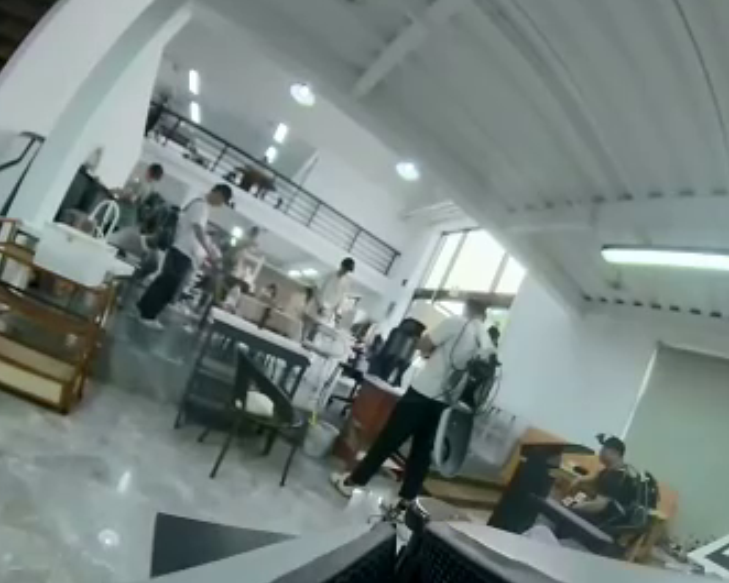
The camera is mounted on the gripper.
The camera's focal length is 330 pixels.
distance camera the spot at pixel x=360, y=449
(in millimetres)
About 2432 mm
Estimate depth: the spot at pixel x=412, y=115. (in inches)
About 110 in
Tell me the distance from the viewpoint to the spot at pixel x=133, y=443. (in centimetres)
About 147 cm
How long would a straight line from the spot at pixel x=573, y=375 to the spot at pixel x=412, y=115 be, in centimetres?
About 363 cm
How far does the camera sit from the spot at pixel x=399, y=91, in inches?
About 102 in
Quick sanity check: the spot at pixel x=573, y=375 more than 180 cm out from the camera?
Yes
